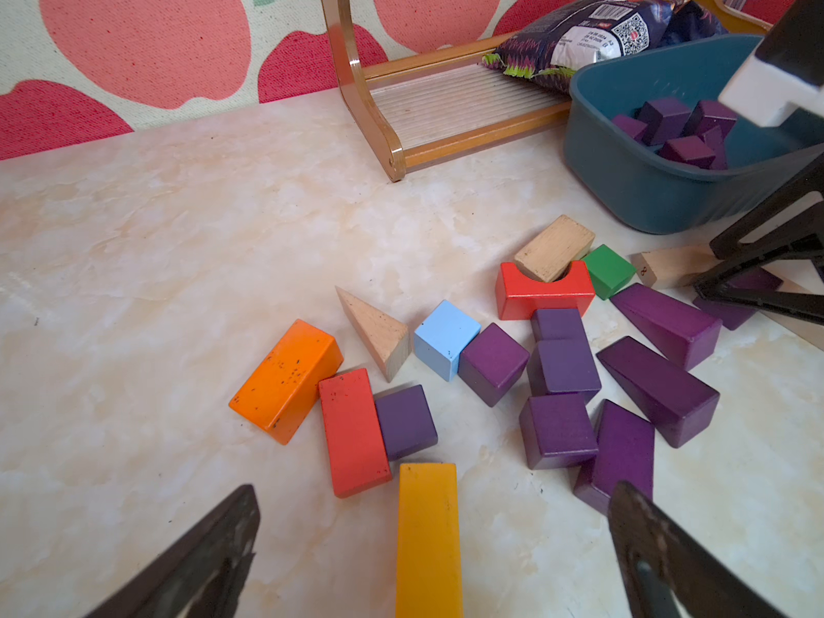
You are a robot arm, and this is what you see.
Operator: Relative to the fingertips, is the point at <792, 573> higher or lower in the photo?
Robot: Lower.
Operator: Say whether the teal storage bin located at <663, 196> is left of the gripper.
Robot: No.
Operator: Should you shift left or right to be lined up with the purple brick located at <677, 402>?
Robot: Right.
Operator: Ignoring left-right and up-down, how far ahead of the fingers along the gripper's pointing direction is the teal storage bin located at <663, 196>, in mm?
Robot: 195 mm.
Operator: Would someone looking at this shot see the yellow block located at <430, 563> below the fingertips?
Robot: Yes.
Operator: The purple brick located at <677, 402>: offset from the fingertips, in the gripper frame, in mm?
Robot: Right by 138 mm, down by 46 mm, forward by 86 mm.
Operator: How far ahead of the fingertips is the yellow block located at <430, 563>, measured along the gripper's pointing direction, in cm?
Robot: 2.7 cm.
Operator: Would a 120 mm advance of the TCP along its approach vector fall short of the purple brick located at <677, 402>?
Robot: No.
